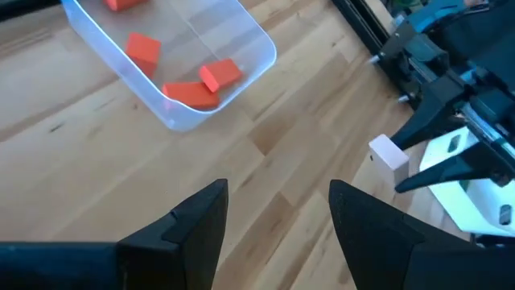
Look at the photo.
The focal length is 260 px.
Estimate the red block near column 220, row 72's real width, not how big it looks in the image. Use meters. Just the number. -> 0.033
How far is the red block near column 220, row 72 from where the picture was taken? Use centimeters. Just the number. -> 31.2
